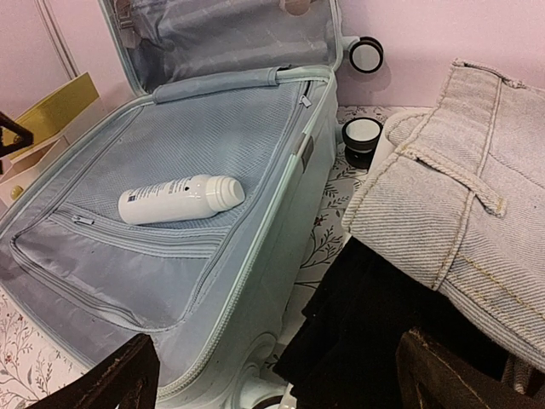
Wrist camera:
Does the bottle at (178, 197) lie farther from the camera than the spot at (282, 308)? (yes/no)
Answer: Yes.
